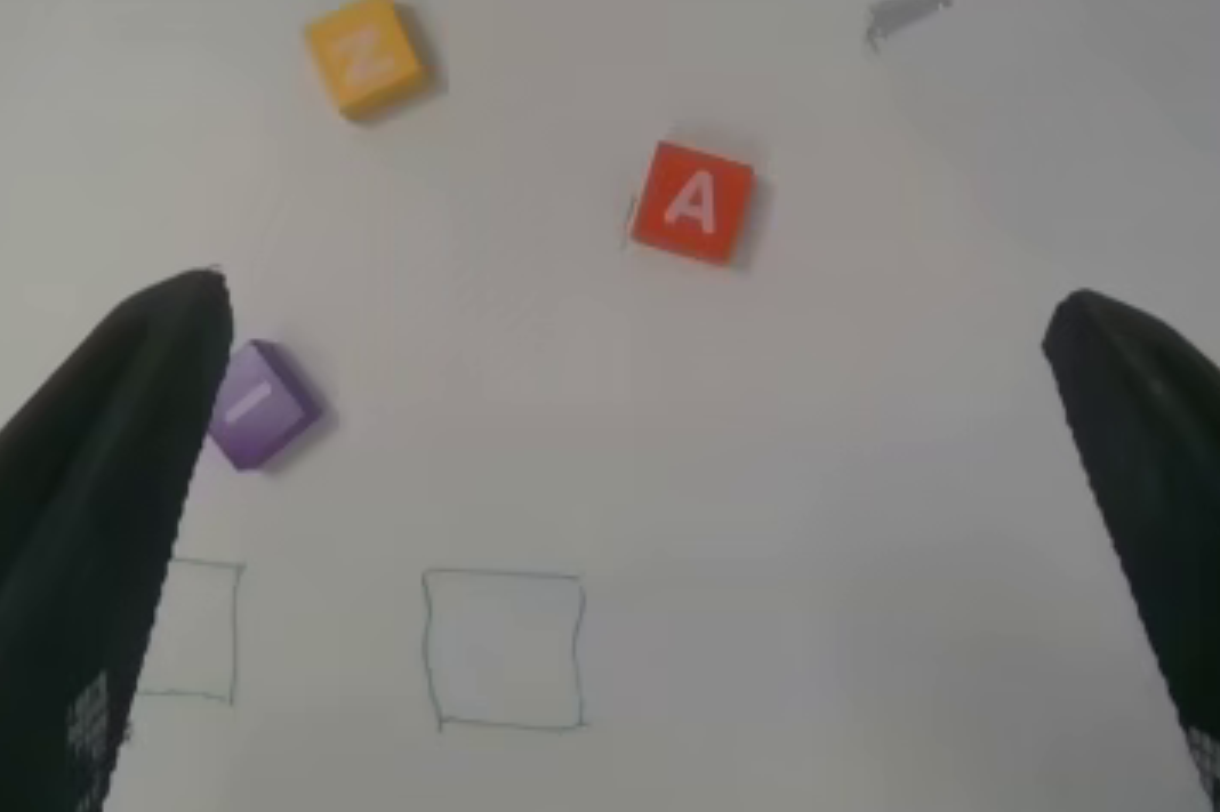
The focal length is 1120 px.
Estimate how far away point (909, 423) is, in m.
0.34
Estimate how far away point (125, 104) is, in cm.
36.6
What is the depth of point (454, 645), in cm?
34.8
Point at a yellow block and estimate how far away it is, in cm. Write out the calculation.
Position in the image: (371, 66)
Edges: (342, 7), (389, 102)
Size in pixels = √((389 − 342)² + (102 − 7)²) = 106 px
True size ≈ 3.3 cm
Depth = focal length × true size / size in pixels = 1120 × 3.3 / 106 = 34.9 cm
